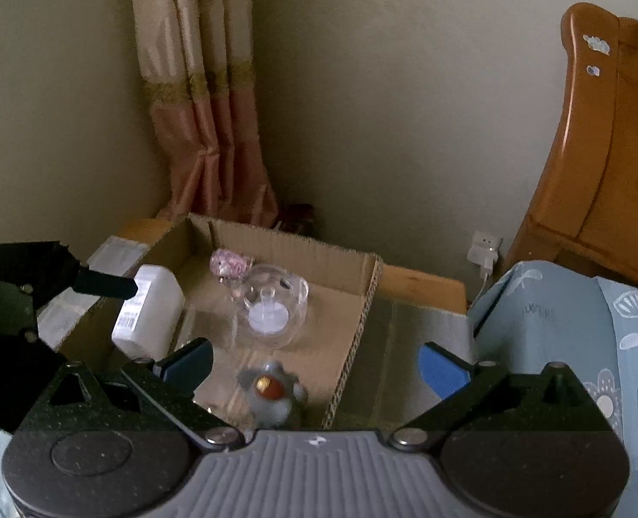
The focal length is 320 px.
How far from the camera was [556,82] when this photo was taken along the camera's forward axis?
0.514 m

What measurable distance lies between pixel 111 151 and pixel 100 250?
0.949 feet

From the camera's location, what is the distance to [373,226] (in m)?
0.987

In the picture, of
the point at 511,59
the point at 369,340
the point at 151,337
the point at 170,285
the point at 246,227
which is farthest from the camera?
the point at 511,59

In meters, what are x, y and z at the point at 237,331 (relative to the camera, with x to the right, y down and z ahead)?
(-0.087, 0.077, 0.332)

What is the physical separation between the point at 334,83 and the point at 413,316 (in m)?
0.658

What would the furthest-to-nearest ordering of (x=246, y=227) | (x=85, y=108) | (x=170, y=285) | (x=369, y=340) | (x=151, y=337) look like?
1. (x=85, y=108)
2. (x=246, y=227)
3. (x=369, y=340)
4. (x=170, y=285)
5. (x=151, y=337)

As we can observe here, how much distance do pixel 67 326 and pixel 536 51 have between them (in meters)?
1.026

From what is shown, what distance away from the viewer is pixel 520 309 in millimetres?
529

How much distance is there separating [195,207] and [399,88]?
22.90 inches

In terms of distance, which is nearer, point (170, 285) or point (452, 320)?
point (170, 285)

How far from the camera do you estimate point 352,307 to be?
0.365 meters

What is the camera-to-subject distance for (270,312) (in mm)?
340

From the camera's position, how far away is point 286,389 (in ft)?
0.699

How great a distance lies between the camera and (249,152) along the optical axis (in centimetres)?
74.5

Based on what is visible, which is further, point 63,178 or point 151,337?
point 63,178

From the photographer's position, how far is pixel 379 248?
103.1 cm

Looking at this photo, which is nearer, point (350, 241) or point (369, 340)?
point (369, 340)

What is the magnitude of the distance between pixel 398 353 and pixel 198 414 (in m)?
0.299

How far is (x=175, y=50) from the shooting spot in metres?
0.475

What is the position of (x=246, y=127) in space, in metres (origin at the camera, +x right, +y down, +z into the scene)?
(-0.171, -0.313, 0.703)

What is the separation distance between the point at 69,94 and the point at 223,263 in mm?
503

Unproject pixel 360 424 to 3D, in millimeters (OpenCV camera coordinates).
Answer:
(39, 155, 270)
